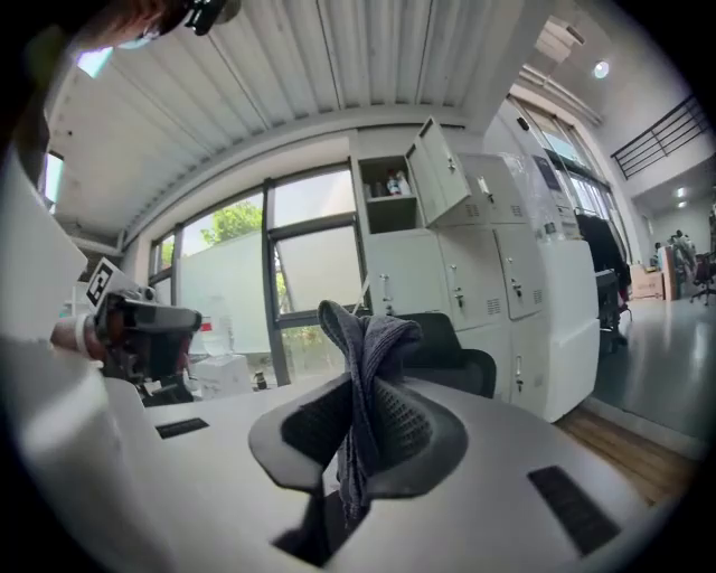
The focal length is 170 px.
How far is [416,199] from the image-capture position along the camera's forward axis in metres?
0.784

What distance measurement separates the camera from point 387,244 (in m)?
0.713

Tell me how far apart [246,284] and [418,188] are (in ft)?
5.792

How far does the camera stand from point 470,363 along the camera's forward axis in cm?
45.4

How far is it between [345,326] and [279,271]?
1.705 m

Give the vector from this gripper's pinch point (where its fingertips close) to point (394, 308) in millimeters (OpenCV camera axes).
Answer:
(140, 27, 580)

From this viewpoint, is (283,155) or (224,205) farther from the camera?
(224,205)

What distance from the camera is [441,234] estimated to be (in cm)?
69.9

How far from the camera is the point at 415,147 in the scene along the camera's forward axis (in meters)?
0.664

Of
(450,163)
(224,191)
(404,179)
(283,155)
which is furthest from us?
(224,191)

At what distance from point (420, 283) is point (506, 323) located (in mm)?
467

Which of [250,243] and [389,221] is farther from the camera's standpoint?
[250,243]

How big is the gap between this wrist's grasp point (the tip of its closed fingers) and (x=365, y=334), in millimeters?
25

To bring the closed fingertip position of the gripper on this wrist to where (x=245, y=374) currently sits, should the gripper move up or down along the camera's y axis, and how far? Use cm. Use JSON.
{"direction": "down", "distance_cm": 62.5}

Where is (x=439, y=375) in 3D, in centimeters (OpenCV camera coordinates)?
(25.1, 28.3, 49.2)

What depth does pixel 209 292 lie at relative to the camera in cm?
162.5

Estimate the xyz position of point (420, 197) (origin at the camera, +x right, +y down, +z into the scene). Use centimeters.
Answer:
(27.3, -43.0, 72.0)

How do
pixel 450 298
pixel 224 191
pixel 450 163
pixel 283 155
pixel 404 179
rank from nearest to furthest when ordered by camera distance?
1. pixel 450 163
2. pixel 450 298
3. pixel 404 179
4. pixel 283 155
5. pixel 224 191

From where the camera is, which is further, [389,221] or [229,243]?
[229,243]

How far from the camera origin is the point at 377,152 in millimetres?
1255

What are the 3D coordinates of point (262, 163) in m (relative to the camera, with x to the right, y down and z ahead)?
(-1.028, -1.290, 1.370)

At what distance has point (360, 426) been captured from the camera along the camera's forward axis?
0.306 feet

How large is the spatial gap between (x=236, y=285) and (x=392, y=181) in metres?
1.785

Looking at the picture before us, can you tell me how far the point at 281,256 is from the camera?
1.612 meters

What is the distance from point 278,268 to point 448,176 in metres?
1.591

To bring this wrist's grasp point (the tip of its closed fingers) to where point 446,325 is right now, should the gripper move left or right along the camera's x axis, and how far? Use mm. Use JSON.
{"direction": "right", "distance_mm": 270}

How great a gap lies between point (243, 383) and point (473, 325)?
5.147ft
